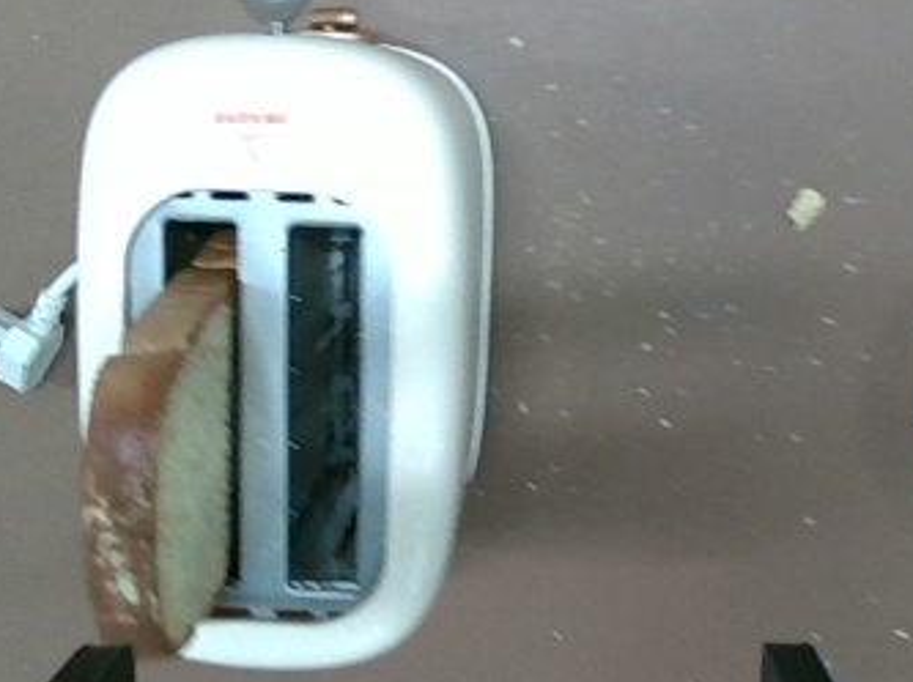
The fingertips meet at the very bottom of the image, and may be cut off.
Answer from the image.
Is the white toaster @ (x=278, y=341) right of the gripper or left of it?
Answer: Left
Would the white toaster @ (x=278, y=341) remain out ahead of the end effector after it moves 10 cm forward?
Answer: Yep
